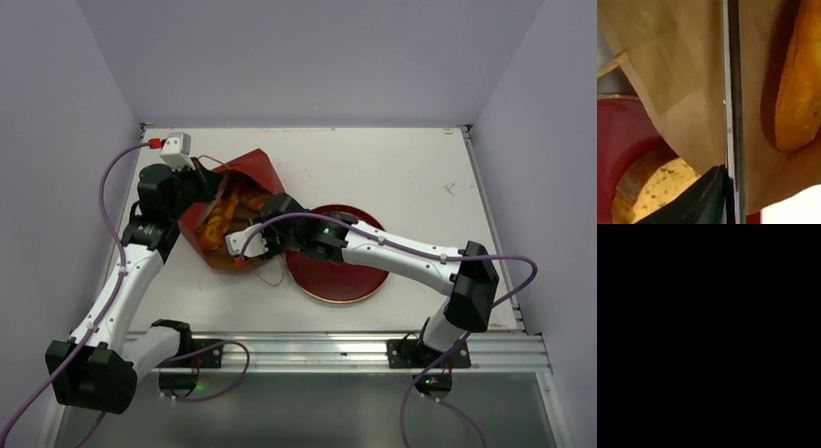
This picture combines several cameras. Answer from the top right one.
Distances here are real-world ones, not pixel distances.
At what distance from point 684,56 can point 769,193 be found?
0.105 metres

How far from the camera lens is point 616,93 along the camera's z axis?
30.0 cm

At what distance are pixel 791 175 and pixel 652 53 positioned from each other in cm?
11.9

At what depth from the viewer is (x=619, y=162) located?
328 mm

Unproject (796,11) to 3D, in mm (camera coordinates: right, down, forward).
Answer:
(67, -78, 330)

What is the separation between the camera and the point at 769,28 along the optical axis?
1.077ft

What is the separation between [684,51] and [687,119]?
0.148 ft

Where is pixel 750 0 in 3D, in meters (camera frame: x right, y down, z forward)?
(0.031, -0.082, 0.319)

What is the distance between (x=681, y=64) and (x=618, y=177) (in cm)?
9.8

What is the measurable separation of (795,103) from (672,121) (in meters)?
0.083

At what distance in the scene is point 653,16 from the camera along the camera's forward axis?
0.941 feet

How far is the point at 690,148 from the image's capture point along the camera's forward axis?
299 millimetres

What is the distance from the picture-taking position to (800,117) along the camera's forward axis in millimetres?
299

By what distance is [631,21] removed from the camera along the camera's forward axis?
28.2 cm

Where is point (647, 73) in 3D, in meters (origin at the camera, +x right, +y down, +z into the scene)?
(-0.038, -0.025, 0.290)

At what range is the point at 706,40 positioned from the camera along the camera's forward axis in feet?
0.982

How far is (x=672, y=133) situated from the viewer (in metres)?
0.297

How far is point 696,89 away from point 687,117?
19 millimetres
